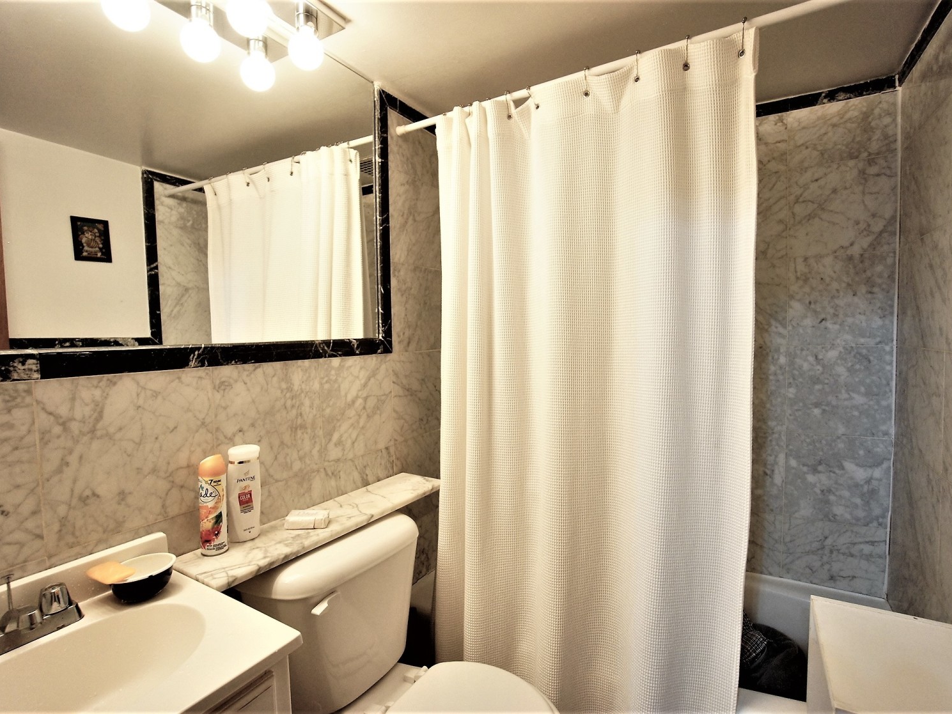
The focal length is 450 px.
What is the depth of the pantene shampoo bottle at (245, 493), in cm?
106.2
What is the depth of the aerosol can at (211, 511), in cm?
100.4
